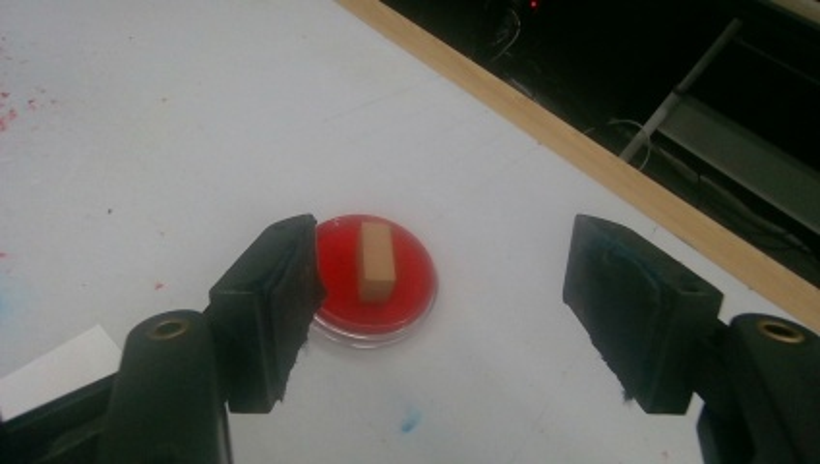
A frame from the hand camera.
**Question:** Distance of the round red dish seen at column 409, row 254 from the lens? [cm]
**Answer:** 24.0 cm.

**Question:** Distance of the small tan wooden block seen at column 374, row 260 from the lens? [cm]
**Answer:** 20.5 cm.

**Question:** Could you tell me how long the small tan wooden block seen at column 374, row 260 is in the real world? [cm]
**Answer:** 3.9 cm.

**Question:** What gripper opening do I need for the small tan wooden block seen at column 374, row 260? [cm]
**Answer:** 1.5 cm.

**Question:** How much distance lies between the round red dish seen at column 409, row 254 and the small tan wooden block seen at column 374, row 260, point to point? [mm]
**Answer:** 39 mm.

